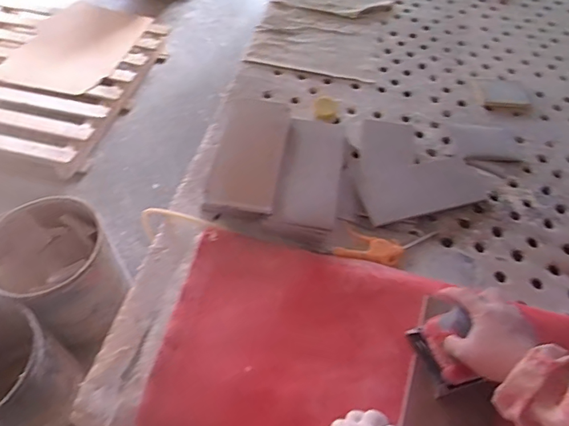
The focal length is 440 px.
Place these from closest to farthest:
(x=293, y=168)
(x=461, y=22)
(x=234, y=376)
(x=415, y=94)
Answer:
1. (x=234, y=376)
2. (x=293, y=168)
3. (x=415, y=94)
4. (x=461, y=22)

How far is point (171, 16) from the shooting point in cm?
254.0

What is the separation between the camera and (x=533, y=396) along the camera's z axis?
47.4 cm

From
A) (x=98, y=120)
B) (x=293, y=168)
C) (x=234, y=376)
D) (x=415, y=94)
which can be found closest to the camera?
(x=234, y=376)

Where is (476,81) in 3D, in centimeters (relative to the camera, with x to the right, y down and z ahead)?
(51.5, -35.2, 119.1)

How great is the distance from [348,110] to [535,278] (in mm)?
561

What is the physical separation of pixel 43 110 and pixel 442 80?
1.606 metres

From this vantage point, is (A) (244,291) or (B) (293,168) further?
(B) (293,168)

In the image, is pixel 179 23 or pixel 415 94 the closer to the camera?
pixel 415 94

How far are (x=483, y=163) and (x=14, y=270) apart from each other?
130.5 cm

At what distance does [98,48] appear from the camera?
218.2 cm

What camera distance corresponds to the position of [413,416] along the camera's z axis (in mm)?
633

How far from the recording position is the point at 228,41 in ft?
7.925

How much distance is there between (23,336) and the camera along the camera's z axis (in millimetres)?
1246

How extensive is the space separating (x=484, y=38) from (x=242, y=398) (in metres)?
1.220

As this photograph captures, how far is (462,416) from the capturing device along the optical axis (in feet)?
2.097

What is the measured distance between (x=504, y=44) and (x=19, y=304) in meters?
1.538

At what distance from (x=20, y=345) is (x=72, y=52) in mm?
1471

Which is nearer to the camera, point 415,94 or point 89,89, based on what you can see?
point 415,94

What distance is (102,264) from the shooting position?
1.316 metres

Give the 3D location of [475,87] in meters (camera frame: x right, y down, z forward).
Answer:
(0.504, -0.332, 1.173)

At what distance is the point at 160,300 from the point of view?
0.769 m

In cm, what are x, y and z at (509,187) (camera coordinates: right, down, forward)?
(49.7, -5.6, 98.2)
